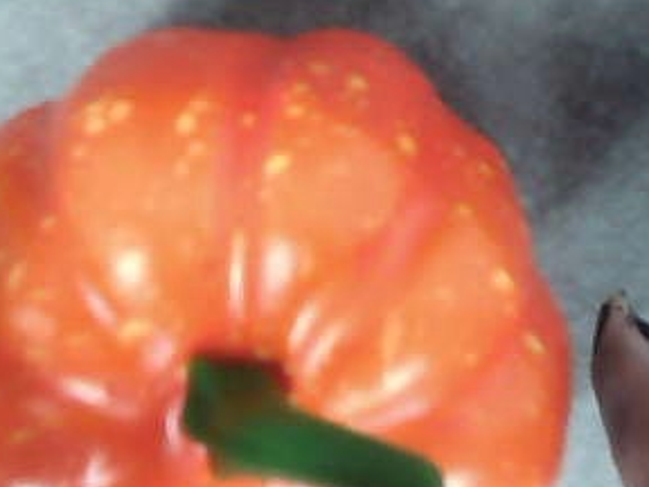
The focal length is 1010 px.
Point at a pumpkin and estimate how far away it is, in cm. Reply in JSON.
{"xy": [230, 328], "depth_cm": 9.5}
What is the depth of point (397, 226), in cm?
9.8
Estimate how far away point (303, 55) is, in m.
0.112
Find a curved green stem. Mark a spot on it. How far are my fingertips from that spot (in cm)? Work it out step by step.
Where the fingertips would meet: pixel (242, 330), depth ≈ 13.4 cm
Curved green stem: pixel (298, 443), depth ≈ 8.5 cm
Ahead = object depth − fingertip depth = 8.5 − 13.4 = -4.9 cm
Right of the fingertips ≈ 0.5 cm
Down from the fingertips ≈ 0.0 cm
Distance = √(ahead² + right² + down²) = √((-4.9)² + 0.5² + 0.0²) = 4.9 cm
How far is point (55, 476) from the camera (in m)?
0.098
